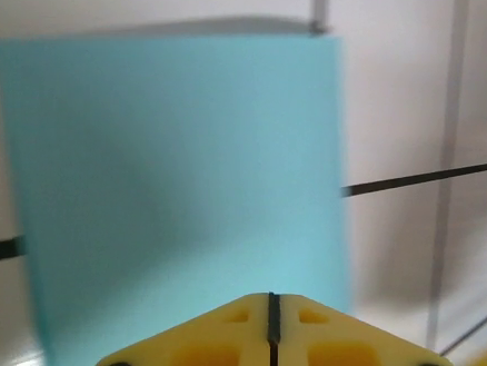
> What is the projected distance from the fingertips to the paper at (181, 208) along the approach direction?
Around 2.6 centimeters forward.
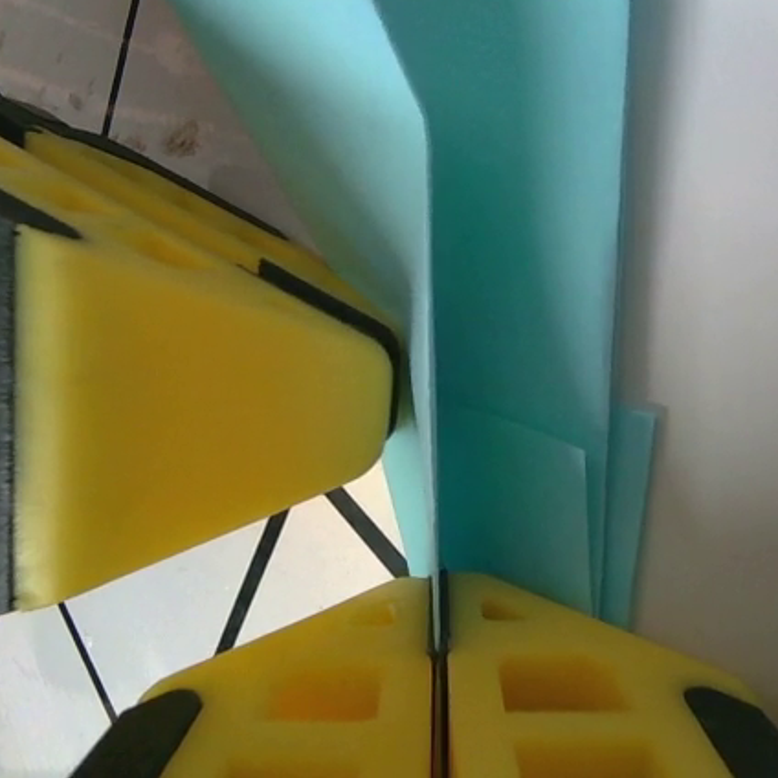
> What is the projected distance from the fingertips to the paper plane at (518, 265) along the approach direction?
Around 1.3 centimeters forward.
